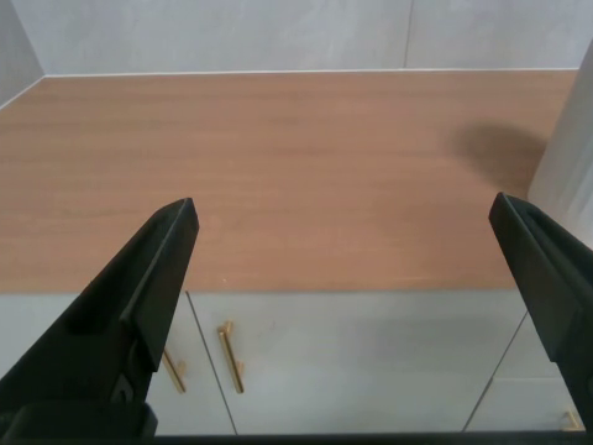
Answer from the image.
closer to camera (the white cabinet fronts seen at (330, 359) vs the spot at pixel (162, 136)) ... the white cabinet fronts seen at (330, 359)
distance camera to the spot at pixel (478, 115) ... 67 centimeters
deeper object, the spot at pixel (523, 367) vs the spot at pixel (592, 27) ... the spot at pixel (592, 27)
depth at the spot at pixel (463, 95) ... 73 centimeters
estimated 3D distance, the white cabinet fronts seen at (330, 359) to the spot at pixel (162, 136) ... 42 centimeters
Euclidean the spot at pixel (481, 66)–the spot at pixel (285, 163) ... 54 centimeters
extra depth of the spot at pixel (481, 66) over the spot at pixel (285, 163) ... 26 centimeters
